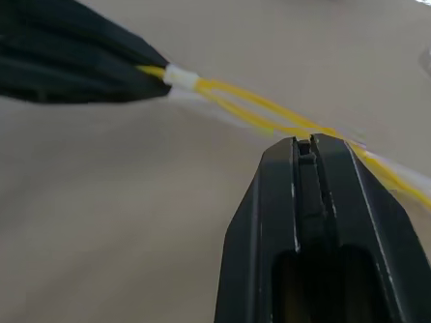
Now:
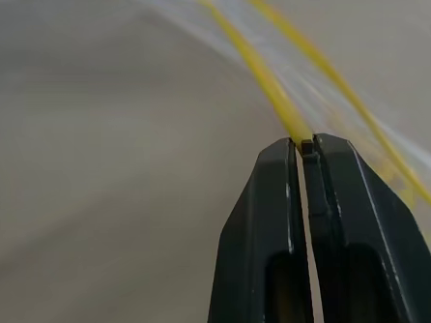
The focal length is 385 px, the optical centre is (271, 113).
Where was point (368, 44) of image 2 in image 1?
[357, 88]
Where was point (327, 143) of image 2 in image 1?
on the gripper
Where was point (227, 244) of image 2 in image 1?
on the gripper
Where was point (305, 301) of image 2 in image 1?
on the gripper
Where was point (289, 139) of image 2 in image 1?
on the gripper
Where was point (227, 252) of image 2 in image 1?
on the gripper
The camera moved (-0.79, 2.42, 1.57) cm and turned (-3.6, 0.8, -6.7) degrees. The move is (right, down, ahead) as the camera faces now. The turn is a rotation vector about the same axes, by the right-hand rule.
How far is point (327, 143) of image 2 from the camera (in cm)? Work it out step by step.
Same point in image 1: it moves with the camera, so can't triangulate
Depth ≈ 8.7 cm
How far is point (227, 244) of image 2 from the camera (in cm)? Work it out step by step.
Same point in image 1: it moves with the camera, so can't triangulate
Depth ≈ 6.6 cm
